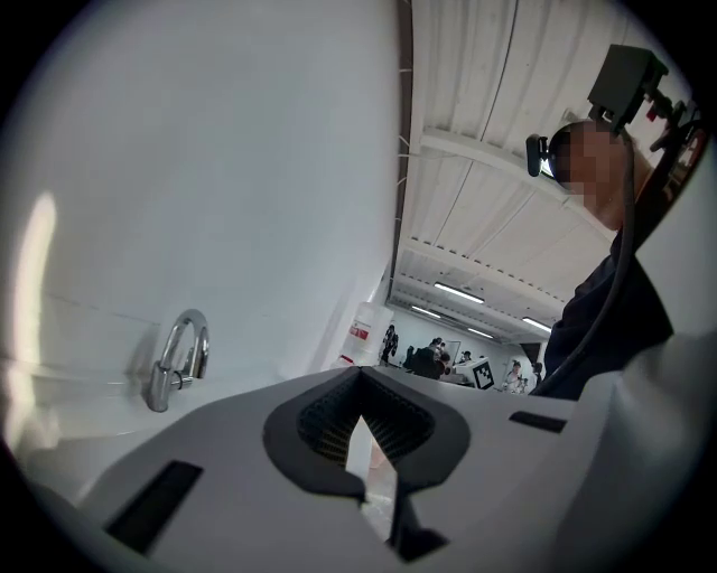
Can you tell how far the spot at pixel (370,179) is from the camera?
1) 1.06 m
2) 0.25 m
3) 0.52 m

1)

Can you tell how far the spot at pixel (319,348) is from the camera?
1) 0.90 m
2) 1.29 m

2)

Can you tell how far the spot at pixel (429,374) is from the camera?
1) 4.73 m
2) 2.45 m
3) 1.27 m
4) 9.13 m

2)

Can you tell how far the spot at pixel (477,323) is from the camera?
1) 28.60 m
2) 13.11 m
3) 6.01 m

3)

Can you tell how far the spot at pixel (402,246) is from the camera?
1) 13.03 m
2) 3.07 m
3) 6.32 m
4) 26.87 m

2)

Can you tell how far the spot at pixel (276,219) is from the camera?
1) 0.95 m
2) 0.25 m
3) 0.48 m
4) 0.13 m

3)

